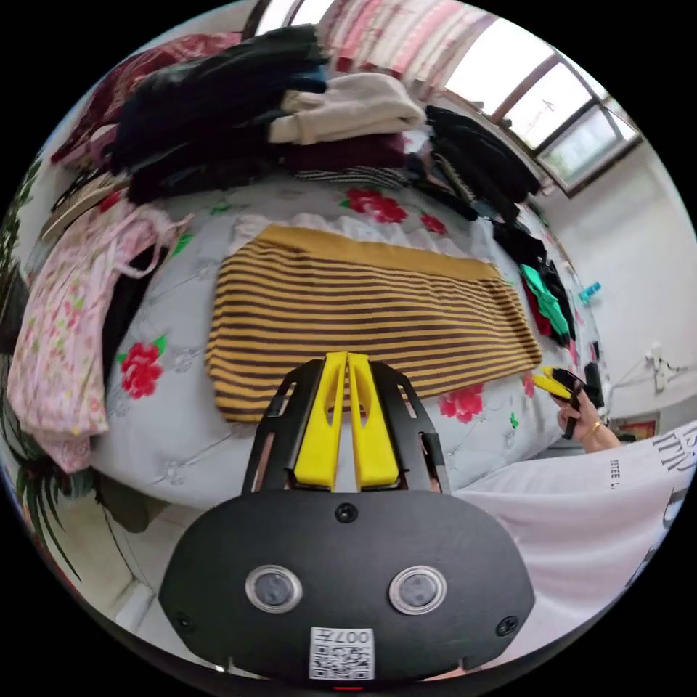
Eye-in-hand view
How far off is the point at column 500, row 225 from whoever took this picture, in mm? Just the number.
531
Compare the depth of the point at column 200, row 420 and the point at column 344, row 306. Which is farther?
point at column 344, row 306
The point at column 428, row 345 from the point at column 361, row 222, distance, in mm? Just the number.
270
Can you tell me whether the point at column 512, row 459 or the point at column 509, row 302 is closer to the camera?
point at column 512, row 459
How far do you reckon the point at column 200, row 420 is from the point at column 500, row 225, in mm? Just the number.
962
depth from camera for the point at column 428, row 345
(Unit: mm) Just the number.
304
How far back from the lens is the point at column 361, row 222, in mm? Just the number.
355
